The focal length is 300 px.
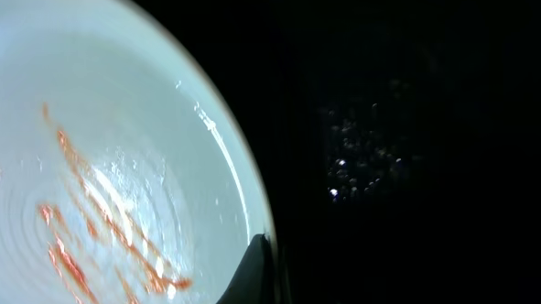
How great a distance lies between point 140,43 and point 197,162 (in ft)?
0.143

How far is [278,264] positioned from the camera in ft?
0.268

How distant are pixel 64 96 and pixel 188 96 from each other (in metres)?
0.050

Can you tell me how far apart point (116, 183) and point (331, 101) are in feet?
0.274

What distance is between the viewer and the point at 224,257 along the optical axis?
10.5 centimetres

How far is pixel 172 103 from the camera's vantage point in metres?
0.099

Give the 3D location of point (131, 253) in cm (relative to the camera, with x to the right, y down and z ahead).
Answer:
(-5.4, 3.9, 11.4)

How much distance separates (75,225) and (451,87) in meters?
0.138

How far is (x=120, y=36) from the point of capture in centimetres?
9.7

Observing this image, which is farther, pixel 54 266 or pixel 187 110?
pixel 54 266

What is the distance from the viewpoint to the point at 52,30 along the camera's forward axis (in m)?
0.102

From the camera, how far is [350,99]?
8.4 cm

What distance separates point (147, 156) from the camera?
10.5 cm

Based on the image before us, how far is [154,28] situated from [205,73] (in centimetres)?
2.2

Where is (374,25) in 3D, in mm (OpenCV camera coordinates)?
(28, -34, 79)

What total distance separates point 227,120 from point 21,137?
0.086 m

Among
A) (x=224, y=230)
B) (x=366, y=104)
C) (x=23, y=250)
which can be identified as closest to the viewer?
(x=366, y=104)

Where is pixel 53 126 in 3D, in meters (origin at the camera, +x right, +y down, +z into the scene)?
(-0.082, -0.010, 0.110)

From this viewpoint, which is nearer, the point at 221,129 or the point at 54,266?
the point at 221,129

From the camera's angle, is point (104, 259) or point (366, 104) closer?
point (366, 104)

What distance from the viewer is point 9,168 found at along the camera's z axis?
118 millimetres

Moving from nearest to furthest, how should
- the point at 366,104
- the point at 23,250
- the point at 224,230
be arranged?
the point at 366,104
the point at 224,230
the point at 23,250

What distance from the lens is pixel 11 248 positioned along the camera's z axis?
0.409ft
